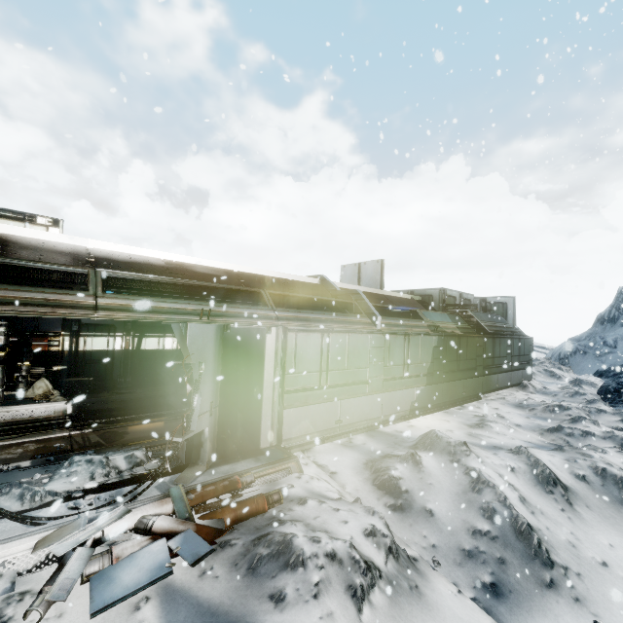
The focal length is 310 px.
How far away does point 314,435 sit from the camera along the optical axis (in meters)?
7.65

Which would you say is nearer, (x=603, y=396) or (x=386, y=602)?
(x=386, y=602)

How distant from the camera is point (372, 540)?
423cm

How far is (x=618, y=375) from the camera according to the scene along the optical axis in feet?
74.8

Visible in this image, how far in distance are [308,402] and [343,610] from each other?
432 cm

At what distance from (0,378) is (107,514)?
7.90 m

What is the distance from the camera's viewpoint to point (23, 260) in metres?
5.13

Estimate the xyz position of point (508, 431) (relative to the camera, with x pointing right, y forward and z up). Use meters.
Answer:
(6.18, 9.77, -3.77)

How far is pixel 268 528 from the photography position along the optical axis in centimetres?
434

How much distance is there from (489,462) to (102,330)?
43.3ft

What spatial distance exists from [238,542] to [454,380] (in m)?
10.4

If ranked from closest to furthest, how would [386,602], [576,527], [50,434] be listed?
[386,602] < [576,527] < [50,434]

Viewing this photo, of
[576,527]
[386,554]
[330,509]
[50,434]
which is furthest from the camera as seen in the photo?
[50,434]

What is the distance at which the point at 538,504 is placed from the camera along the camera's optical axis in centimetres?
604

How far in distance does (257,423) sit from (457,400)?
9019mm

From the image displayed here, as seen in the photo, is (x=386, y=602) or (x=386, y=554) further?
(x=386, y=554)

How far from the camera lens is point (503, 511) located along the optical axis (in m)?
5.46

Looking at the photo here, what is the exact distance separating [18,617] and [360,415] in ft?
23.2

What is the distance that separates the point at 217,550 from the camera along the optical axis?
4.11 metres

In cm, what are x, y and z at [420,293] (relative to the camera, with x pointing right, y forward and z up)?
(578, 1658, 96)

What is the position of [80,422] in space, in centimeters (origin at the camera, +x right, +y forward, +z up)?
(-676, 910, -326)

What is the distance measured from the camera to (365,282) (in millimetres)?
19531

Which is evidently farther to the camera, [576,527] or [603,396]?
[603,396]
